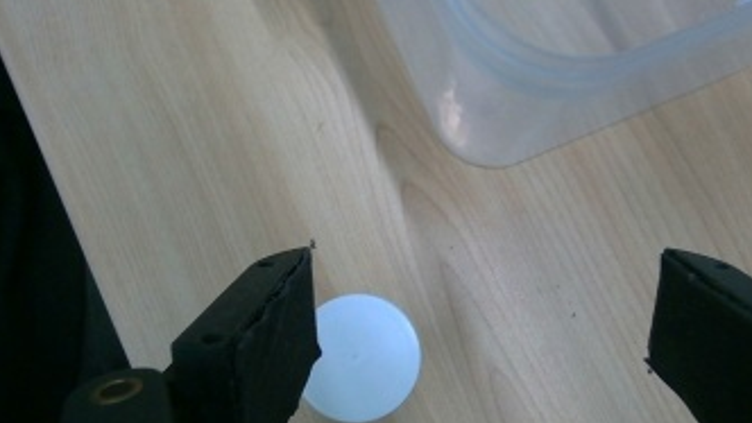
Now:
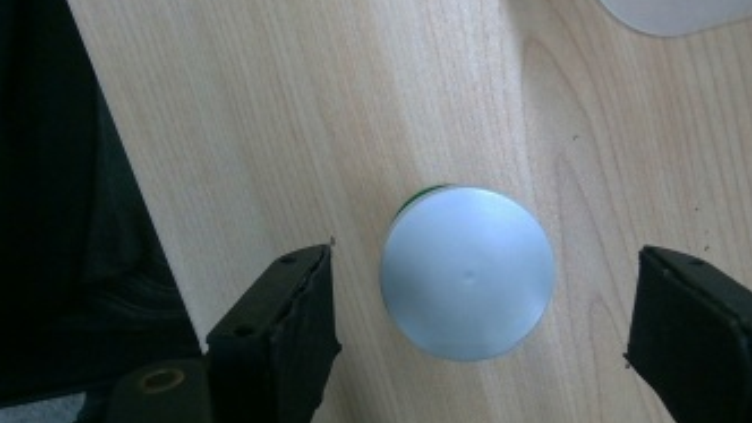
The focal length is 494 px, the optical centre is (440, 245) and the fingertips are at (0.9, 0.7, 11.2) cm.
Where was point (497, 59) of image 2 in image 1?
[382, 200]
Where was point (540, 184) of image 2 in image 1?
[431, 285]
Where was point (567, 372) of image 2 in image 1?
out of view
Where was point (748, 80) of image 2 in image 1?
[572, 186]
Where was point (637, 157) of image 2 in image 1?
[502, 254]
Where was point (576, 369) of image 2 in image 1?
out of view
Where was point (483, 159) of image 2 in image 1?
[383, 273]
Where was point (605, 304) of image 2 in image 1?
[502, 372]
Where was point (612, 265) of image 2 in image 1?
[501, 341]
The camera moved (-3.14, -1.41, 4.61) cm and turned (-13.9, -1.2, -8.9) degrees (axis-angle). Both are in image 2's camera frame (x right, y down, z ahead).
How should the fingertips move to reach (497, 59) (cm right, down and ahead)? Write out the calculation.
Same point in image 1: (382, 200)
Lens distortion: small
With the camera's turn undone = (382, 200) rotated by (13.9, 1.2, 8.9) degrees = (407, 66)
Shift in x = 407 − 497 = -90 px
Pixels from centre = 407 − 440 = -33 px
Depth = (focal length × move right − pixels from centre × move ahead) / shift = (494 × (-3.14) − (-33) × 4.61) / (-90) = (-1551.16 − (-152.13)) / (-90) = -1399.03 / (-90) = 15.5 cm
Right of the camera = (x − centre x) × depth / focal length = (497 − 440) × 15.5 / 494 = 1.8 cm
Down from the camera = (y − centre y) × depth / focal length = (59 − 245) × 15.5 / 494 = -5.8 cm
From the fingertips = (right, down, depth) − fingertips = (1.8, -5.8, 15.5) − (0.9, 0.7, 11.2) = (0.9, -6.5, 4.3) cm
Between the fingers? no
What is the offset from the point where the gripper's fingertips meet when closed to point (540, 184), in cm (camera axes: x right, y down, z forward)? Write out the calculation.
Same point in image 1: (431, 285)
Lens distortion: small
With the camera's turn undone = (431, 285) rotated by (13.9, 1.2, 8.9) degrees = (445, 164)
Shift in x = 445 − 540 = -95 px
Pixels from centre = 445 − 440 = 5 px
Depth = (focal length × move right − pixels from centre × move ahead) / shift = (494 × (-3.14) − 5 × 4.61) / (-95) = (-1551.16 − 23.05) / (-95) = -1574.21 / (-95) = 16.6 cm
Right of the camera = (x − centre x) × depth / focal length = (540 − 440) × 16.6 / 494 = 3.4 cm
Down from the camera = (y − centre y) × depth / focal length = (184 − 245) × 16.6 / 494 = -2.0 cm
From the fingertips = (right, down, depth) − fingertips = (3.4, -2.0, 16.6) − (0.9, 0.7, 11.2) = (2.5, -2.7, 5.4) cm
Between the fingers? no
